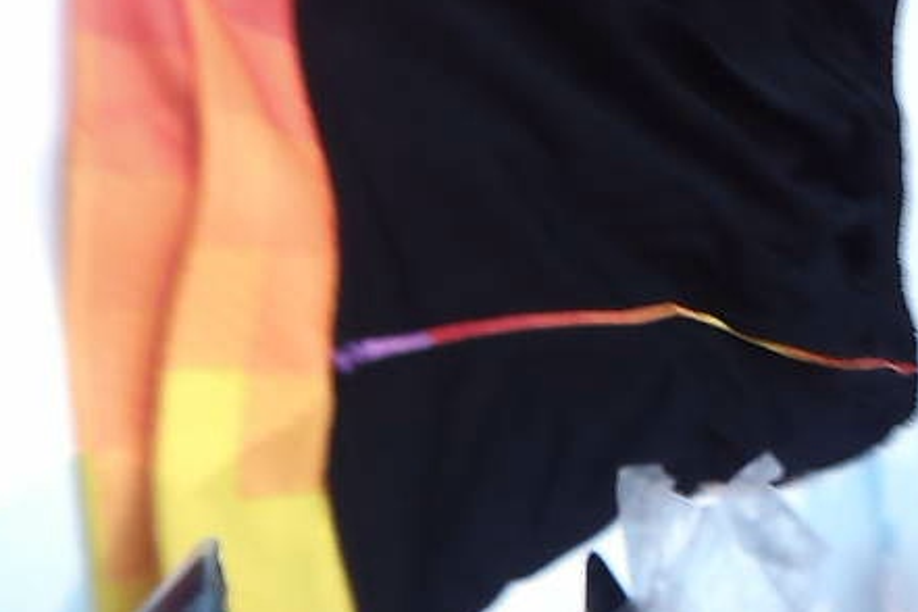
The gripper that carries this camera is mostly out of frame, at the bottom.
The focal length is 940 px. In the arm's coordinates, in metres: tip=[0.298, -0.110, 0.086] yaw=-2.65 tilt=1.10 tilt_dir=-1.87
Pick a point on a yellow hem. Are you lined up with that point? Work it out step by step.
Yellow hem: pixel (230, 500)
Spot straight below the gripper: (38, 517)
Offset right in the image ≈ 0.027 m
Offset up in the image ≈ 0.000 m
Image right, in the arm's axes = (cos(yaw), sin(yaw)) = (cos(-2.65), sin(-2.65)) = (-0.882, -0.472)
Image up, in the arm's axes = (-sin(yaw), cos(yaw)) = (0.472, -0.882)
Move = offset right · image right + offset up · image up = 0.027 · (-0.882, -0.472) + 0.000 · (0.472, -0.882) = (-0.024, -0.013) m
Target = tip + move = (0.298, -0.110) + (-0.024, -0.013) = (0.274, -0.123) m
Distance to move = √((-0.024)² + (-0.013)²) = 0.027 m
Lined up (within 0.02 m)? 0.027 ≥ 0.02, so no
